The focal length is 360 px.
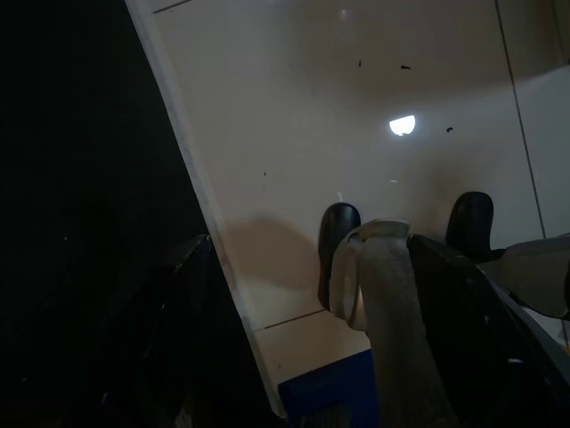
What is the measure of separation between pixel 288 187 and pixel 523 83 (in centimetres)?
43.5

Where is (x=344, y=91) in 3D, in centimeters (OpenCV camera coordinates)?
(9.5, -20.5, 61.4)

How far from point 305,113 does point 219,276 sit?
0.33m

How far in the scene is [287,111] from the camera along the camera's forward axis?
2.028 feet

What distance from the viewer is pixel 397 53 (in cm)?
60.7

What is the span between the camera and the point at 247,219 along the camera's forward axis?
640 mm

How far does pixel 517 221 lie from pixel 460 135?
0.19 metres

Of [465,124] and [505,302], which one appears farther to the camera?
[465,124]

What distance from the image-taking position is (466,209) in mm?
640

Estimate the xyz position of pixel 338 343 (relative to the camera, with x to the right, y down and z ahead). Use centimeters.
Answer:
(9.4, 24.3, 67.2)

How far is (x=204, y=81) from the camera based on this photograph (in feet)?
2.00

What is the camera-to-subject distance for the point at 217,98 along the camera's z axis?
61.4 centimetres

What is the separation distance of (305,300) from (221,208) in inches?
8.89

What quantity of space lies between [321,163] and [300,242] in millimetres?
143

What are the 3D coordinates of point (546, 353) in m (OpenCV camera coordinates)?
(0.047, 0.026, 0.066)

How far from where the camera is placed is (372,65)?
1.997 feet

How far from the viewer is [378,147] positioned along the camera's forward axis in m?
0.63

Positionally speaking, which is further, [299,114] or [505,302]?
[299,114]

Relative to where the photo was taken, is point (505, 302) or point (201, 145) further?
point (201, 145)

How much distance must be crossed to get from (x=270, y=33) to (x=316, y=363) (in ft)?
1.93

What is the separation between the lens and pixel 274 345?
0.67 meters
